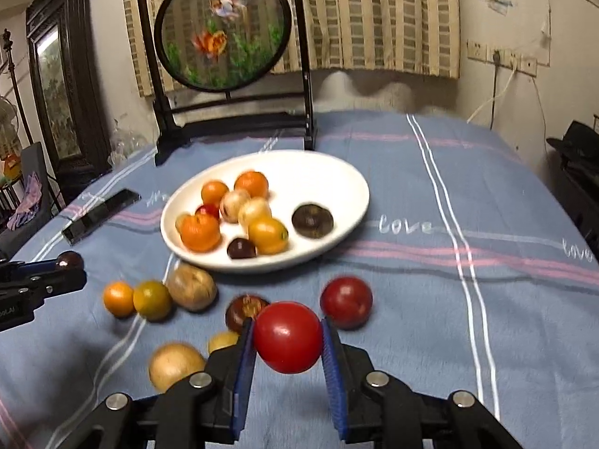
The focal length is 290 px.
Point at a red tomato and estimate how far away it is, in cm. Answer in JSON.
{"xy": [288, 336], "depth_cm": 10.3}
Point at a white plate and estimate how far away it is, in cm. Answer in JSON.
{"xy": [340, 177], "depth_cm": 36.9}
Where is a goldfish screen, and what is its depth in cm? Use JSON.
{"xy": [223, 27], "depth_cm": 43.1}
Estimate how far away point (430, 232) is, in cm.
29.0
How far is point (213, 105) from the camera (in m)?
0.547
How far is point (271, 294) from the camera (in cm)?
26.2
